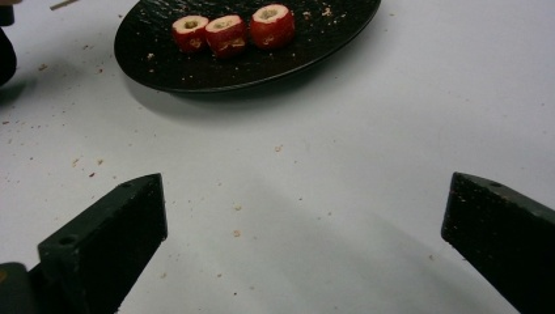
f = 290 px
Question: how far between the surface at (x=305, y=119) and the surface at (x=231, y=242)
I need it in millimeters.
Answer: 82

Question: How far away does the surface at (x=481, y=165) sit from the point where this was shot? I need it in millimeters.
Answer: 133

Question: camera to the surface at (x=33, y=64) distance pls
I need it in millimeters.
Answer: 273

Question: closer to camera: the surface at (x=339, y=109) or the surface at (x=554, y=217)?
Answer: surface at (x=554, y=217)

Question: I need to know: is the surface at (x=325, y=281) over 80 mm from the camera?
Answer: Yes.

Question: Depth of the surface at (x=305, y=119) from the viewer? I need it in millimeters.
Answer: 169

